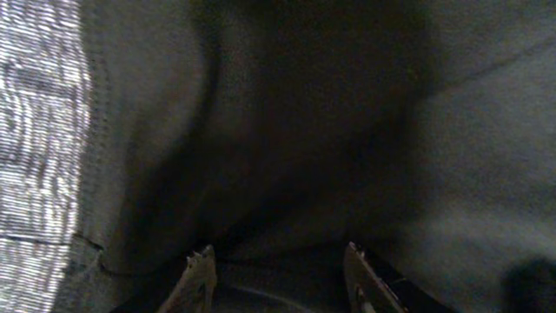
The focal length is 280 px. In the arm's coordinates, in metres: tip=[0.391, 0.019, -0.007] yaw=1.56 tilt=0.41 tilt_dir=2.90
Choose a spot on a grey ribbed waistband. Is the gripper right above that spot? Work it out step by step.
Grey ribbed waistband: at (39, 130)
Spot straight below the gripper: (277, 254)
Gap right in the picture ≈ -0.075 m
Gap up in the picture ≈ 0.041 m
Picture right, in the arm's axes = (cos(yaw), sin(yaw)) = (cos(1.56), sin(1.56)) = (0.011, 1.000)
Picture up, in the arm's axes = (-sin(yaw), cos(yaw)) = (-1.000, 0.011)
Move = gap right * picture right + gap up * picture up = -0.075 * (0.011, 1.000) + 0.041 * (-1.000, 0.011) = (-0.042, -0.075) m
Goal = tip + move = (0.391, 0.019) + (-0.042, -0.075) = (0.349, -0.056) m
Distance to move = sqrt((-0.042)^2 + (-0.075)^2) = 0.086 m
Lined up (within 0.02 m)? 0.086 >= 0.02, so no
